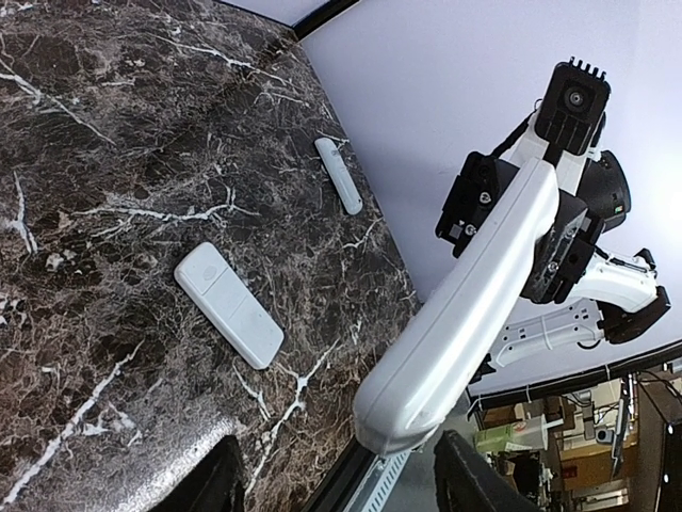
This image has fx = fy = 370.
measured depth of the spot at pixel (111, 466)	0.208 m
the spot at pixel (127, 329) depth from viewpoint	0.262 m
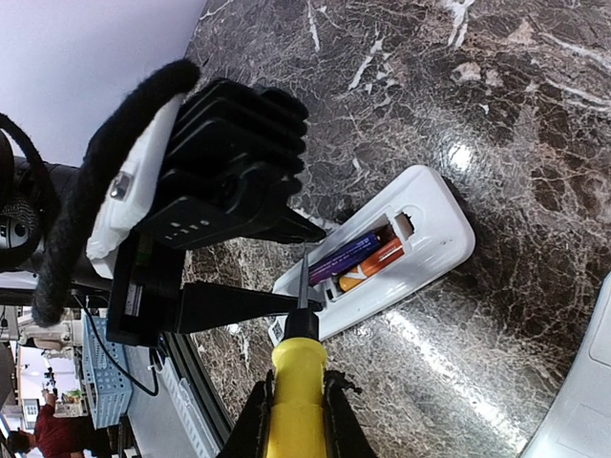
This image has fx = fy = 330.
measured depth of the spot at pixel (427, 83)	0.152 m
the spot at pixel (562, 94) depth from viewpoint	0.099 m
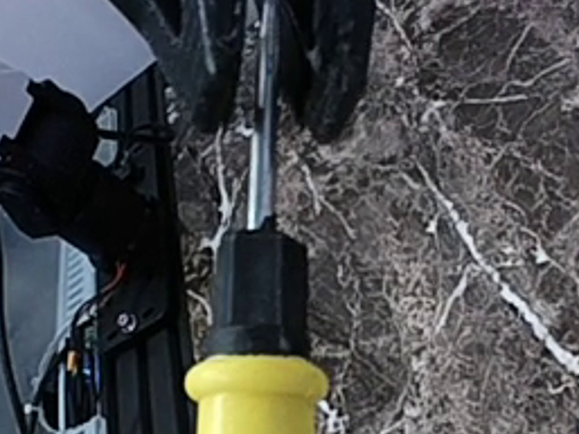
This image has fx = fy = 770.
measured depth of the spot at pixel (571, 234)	0.366 m
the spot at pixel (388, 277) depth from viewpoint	0.424 m
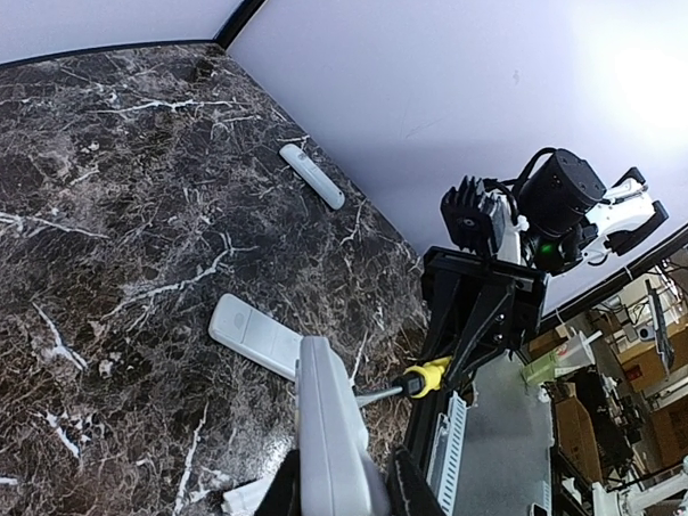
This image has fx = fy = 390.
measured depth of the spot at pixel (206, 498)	0.271 m
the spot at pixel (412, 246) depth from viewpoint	0.894 m
